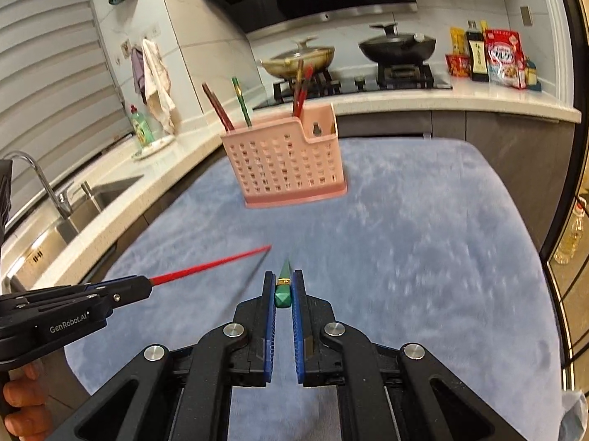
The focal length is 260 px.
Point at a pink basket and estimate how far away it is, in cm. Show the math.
Pixel: (281, 165)
Edges: (232, 166), (339, 148)
Span in the image = √((339 − 232)² + (166 − 148)²) = 109 px
Actual span ≈ 18.0 cm
Depth = focal length × actual span ÷ span in the image = 260 × 18.0 ÷ 109 = 42.9 cm
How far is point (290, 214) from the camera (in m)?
0.422
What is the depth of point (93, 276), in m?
0.425
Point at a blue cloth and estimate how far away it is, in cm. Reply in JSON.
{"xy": [426, 255], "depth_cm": 27.9}
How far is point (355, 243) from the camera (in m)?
0.334
